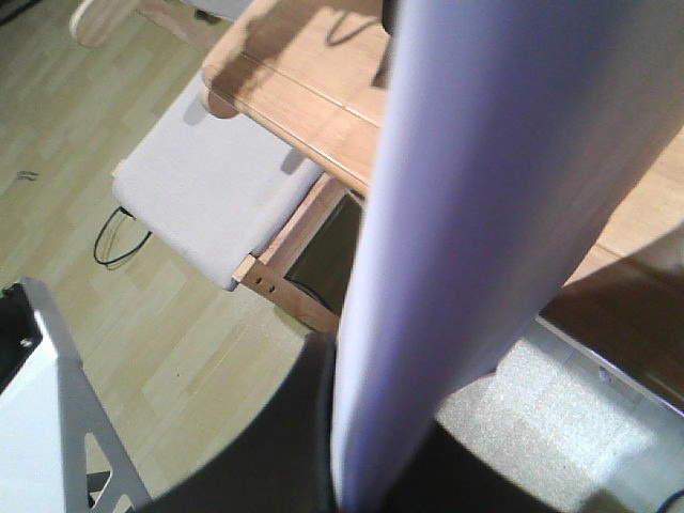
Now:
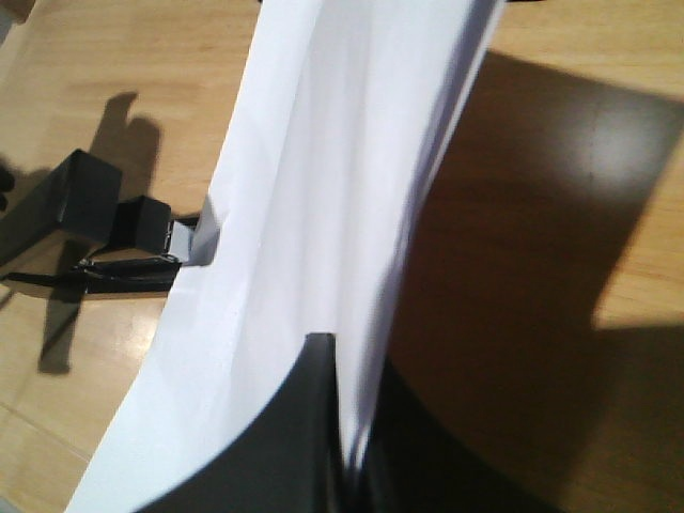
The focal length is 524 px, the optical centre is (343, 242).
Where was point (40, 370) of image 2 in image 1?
[372, 85]
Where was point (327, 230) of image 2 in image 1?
out of view
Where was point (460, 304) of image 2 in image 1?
out of view
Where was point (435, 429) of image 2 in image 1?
on the gripper
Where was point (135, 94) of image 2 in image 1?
out of view
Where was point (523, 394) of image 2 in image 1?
out of view
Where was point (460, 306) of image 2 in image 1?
out of view
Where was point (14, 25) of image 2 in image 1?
out of view
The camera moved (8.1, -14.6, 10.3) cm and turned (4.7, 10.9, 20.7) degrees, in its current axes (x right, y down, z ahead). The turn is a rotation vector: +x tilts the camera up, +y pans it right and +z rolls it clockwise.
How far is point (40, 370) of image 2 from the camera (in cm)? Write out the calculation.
Match in image 1: (372, 85)
Lens distortion: small
Without the rotation = (372, 85) rotated by (-4.7, -10.9, -20.7) degrees = (225, 146)
Disparity in y = 146 - 370 = -224 px
Pixels from centre = 146 - 242 = -96 px
Depth = (focal length · move down - pixels from centre · move ahead) / disparity = (524 · (-14.6) - (-96) · 10.3) / (-224) = (-7650.4 - (-988.8)) / (-224) = -6661.6 / (-224) = 29.7 cm
